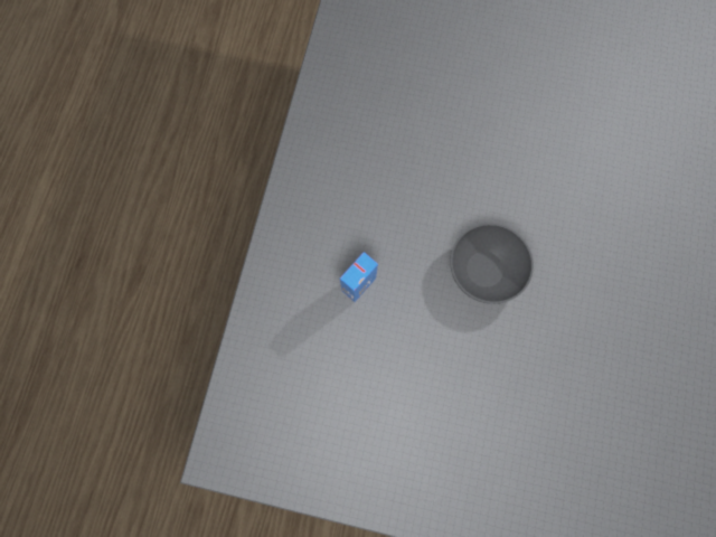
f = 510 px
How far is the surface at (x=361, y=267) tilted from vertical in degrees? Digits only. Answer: 90
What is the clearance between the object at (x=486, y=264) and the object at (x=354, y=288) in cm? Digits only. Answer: 9.9
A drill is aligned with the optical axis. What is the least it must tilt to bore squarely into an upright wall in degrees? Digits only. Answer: 77
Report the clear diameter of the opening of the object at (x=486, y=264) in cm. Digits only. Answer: 10.6
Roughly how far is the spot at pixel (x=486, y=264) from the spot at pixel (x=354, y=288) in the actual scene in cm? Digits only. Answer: 21.1
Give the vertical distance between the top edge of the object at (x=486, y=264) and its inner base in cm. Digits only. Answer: 3.8
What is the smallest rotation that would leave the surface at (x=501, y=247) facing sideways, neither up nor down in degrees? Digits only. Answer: 50
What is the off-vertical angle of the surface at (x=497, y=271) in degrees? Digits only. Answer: 89
